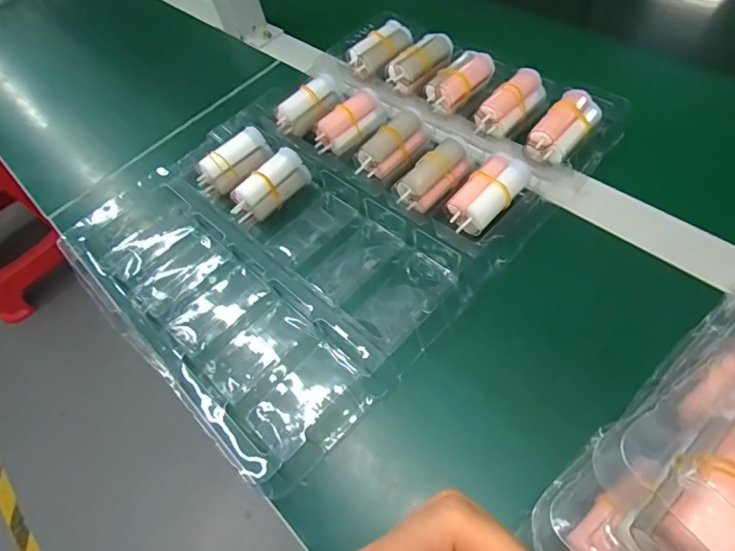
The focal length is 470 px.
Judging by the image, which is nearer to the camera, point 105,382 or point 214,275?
point 214,275

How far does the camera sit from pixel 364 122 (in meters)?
0.411

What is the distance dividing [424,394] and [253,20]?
46.1cm

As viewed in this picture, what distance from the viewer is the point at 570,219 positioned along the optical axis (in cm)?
35.6

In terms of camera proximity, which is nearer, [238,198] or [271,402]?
[271,402]

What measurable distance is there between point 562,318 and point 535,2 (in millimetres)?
1061

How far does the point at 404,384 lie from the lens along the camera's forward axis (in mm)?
308

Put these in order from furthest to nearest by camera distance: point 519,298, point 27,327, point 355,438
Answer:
point 27,327, point 519,298, point 355,438

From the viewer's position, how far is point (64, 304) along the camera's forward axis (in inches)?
40.60

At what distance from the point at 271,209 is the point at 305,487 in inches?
8.32

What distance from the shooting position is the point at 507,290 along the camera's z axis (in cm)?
33.4

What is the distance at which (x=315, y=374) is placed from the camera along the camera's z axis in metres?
0.316

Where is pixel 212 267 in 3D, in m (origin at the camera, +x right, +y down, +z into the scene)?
(-0.122, -0.007, 0.371)

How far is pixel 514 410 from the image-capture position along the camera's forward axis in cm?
30.7

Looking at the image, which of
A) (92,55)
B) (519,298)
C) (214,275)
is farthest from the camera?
(92,55)

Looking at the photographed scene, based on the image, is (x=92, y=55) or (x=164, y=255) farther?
(x=92, y=55)

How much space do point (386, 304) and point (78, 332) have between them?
91.0cm

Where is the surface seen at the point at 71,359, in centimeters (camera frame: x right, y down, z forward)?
(-64.0, 18.1, 102.4)

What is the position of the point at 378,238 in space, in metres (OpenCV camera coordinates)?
(0.009, -0.029, 0.368)

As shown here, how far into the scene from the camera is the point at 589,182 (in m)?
0.367

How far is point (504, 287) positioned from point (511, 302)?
0.040ft

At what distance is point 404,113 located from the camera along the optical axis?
39.7cm

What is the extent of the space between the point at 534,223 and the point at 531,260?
0.031 meters
